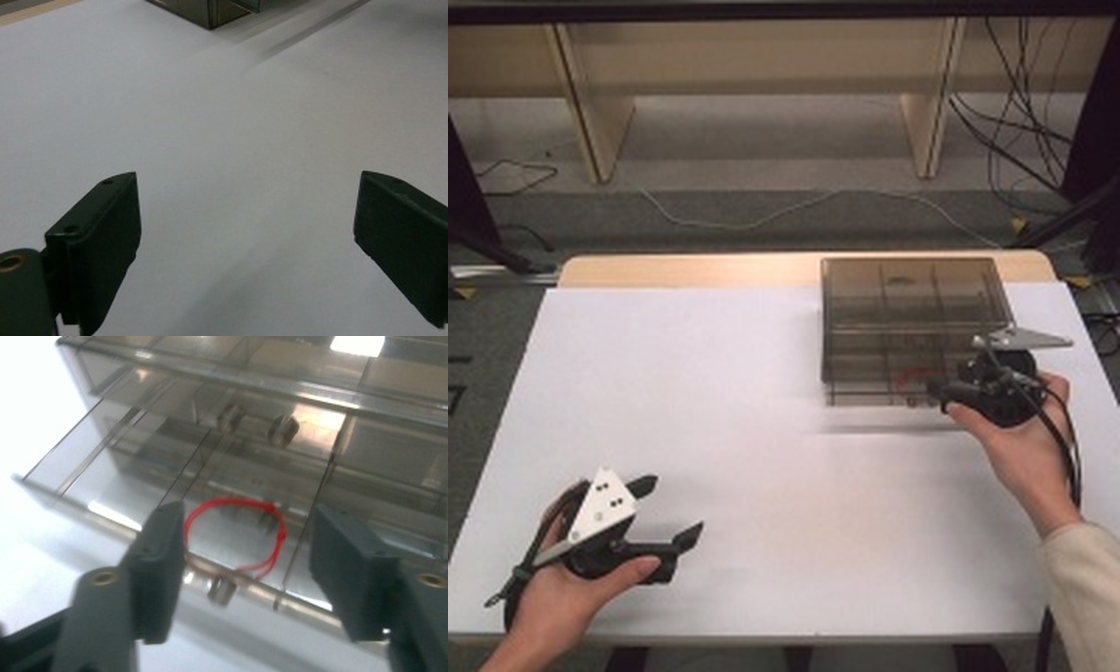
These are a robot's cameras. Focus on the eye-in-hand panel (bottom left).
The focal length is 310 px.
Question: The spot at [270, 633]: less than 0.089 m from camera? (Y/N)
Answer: N

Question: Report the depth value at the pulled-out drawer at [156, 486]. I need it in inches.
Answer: 9.5 in

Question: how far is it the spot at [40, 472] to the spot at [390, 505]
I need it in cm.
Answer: 27.9 cm

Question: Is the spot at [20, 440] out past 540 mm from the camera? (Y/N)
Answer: N

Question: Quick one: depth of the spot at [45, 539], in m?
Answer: 0.219 m

